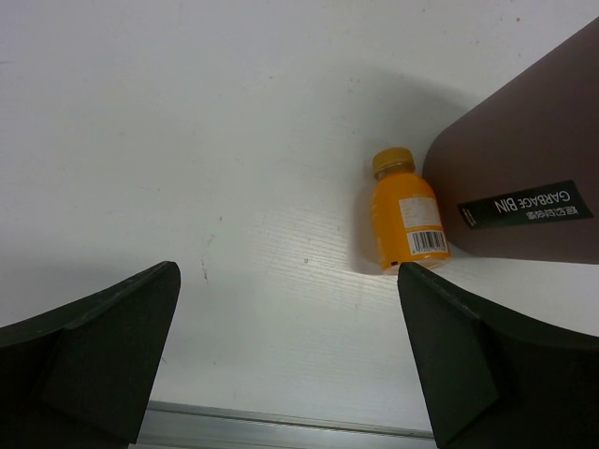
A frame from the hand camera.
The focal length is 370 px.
<question>In which direction, right or left, would the orange bottle near [404, 210] travel across the frame if it were taken away from the middle?</question>
<answer>right</answer>
<question>Which direction, left or right, would you tug the orange bottle near [404, 210] to get it farther from the middle of the image?</question>
<answer>right</answer>
